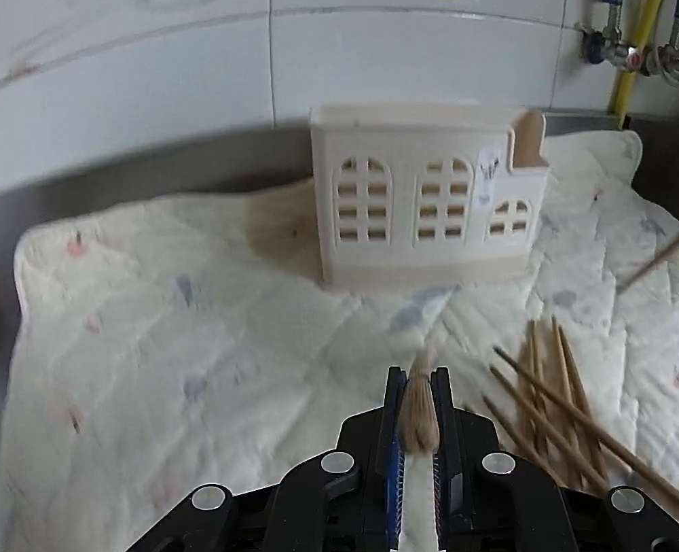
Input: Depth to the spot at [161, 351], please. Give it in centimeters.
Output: 30.7 centimeters
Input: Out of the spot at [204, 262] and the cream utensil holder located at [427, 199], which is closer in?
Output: the cream utensil holder located at [427, 199]
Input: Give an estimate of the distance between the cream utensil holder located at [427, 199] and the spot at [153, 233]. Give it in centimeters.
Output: 25.7 centimeters
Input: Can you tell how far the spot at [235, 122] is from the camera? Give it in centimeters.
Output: 37.8 centimeters
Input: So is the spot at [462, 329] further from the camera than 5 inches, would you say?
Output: yes
